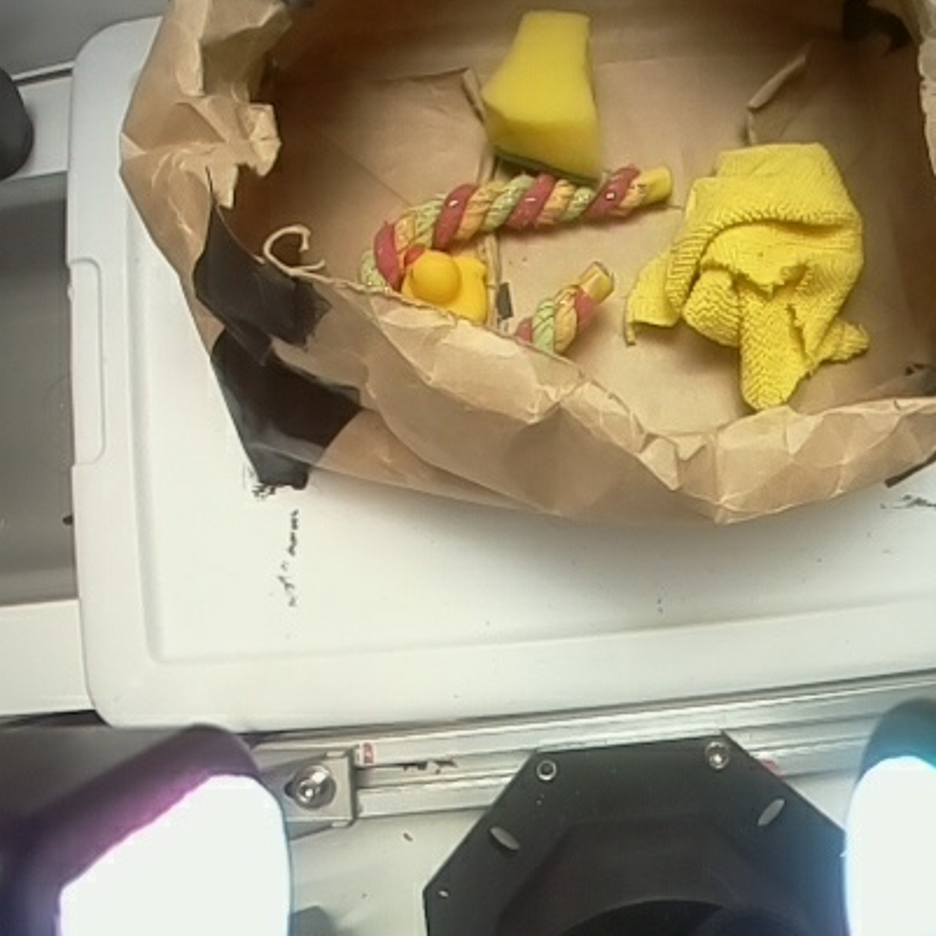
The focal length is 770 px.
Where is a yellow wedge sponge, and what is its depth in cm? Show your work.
Position in the image: (547, 94)
Endpoints: (531, 11), (547, 169)
Size in pixels = √((547 − 531)² + (169 − 11)²) = 159 px
Actual size ≈ 6.0 cm
Distance = focal length × actual size ÷ size in pixels = 770 × 6.0 ÷ 159 = 29.1 cm
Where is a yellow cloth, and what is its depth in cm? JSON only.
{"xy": [762, 264], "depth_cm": 25.6}
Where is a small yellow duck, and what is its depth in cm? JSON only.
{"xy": [444, 281], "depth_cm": 27.5}
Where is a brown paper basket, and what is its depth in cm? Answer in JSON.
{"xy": [538, 430], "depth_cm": 18.5}
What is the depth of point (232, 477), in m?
0.287
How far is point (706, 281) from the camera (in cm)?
26.2
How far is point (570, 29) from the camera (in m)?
0.277
